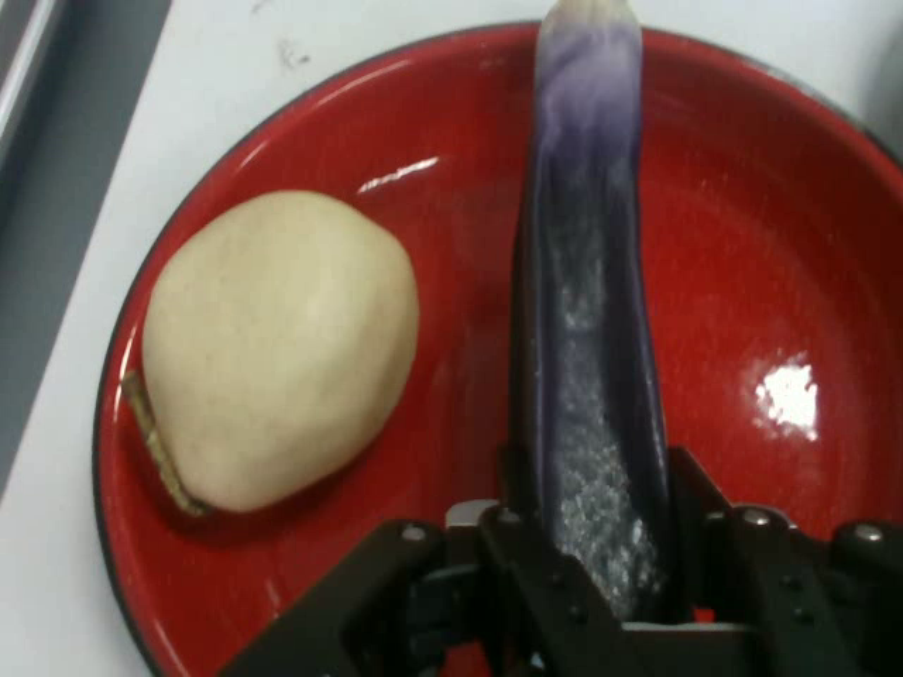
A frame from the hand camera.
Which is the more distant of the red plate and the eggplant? the red plate
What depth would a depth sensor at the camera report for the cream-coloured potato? ~0.211 m
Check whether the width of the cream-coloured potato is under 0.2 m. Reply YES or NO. YES
